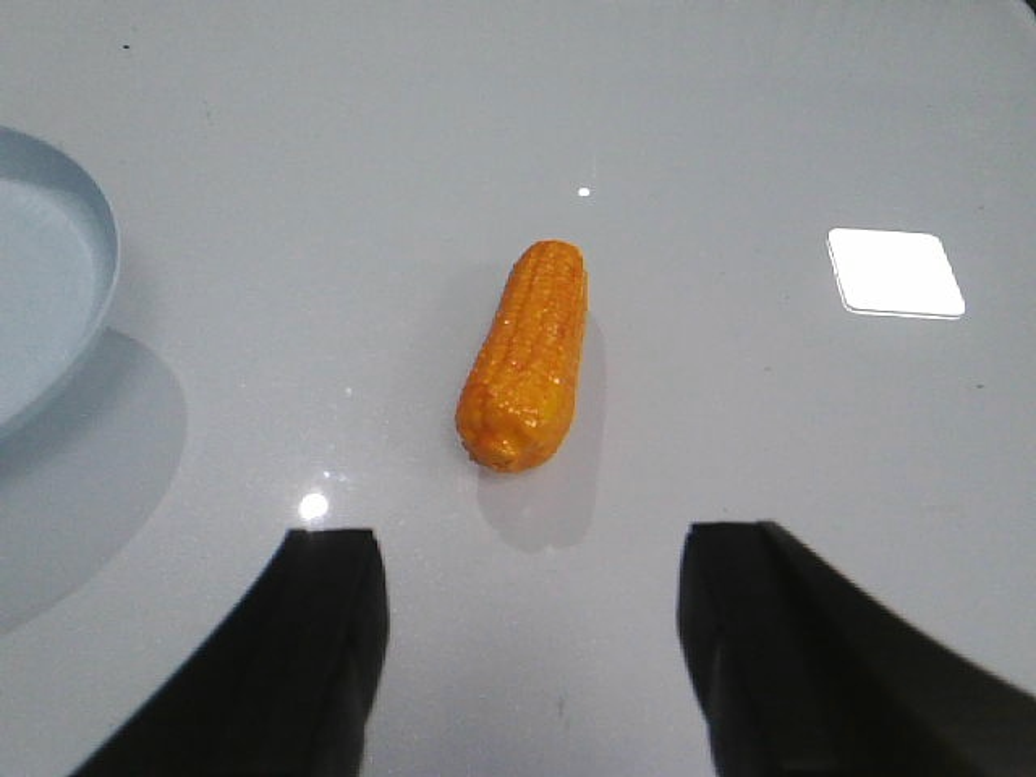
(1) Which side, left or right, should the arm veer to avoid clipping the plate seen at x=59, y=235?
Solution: Right.
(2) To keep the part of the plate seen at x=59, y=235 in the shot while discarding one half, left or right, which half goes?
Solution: Right.
